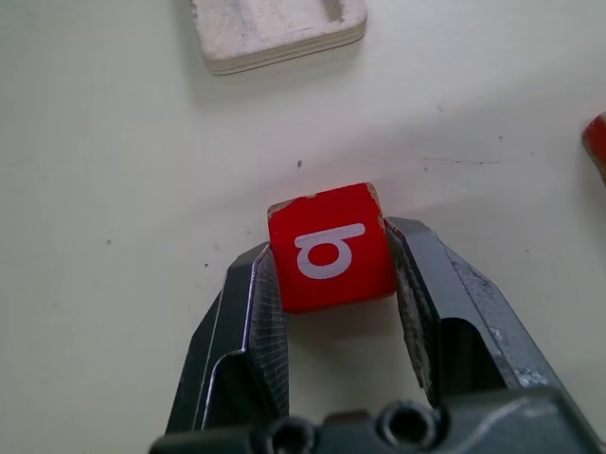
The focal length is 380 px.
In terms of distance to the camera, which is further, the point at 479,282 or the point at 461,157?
the point at 461,157

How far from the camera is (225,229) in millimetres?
119

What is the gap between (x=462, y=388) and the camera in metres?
0.066

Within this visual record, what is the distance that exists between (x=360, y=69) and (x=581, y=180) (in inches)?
3.00

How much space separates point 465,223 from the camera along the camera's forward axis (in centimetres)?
11.0

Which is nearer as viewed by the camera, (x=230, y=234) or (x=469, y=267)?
(x=469, y=267)

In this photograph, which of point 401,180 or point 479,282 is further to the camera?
point 401,180

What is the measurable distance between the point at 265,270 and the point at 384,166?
54mm

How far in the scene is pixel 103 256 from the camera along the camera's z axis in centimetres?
12.0

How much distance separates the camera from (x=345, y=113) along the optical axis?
12.1 cm

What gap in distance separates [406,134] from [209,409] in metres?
0.096

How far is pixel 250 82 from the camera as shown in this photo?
0.417 ft

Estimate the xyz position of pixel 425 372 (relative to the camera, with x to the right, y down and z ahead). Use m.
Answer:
(0.024, 0.028, 0.071)

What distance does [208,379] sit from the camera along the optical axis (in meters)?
0.061

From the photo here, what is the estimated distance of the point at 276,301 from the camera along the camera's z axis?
8.9cm

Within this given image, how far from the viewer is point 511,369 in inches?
2.14

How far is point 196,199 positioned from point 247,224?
0.019m

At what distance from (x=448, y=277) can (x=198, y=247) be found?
0.077 meters

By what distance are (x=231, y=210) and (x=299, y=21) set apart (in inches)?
2.59

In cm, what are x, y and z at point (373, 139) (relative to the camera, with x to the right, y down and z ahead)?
(2.4, -2.8, 11.9)

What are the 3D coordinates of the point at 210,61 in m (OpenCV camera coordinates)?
(-0.028, -0.054, 0.121)
